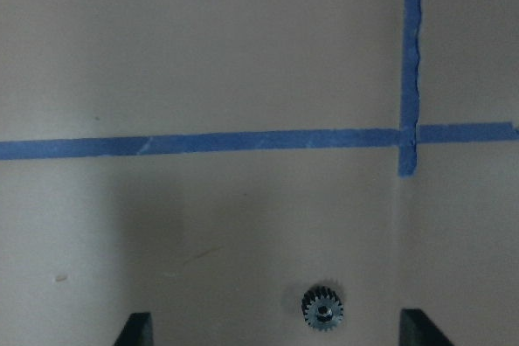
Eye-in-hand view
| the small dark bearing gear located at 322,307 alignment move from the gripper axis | 3.2 cm to the right, then 2.3 cm down |
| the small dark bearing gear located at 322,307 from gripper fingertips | 7.3 cm |
